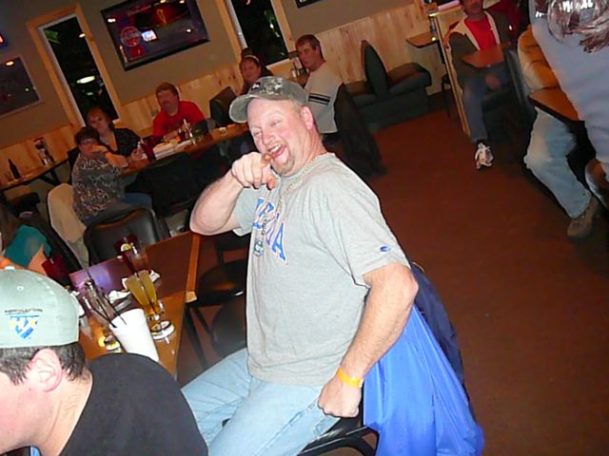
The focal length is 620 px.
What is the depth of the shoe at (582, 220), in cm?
312.5
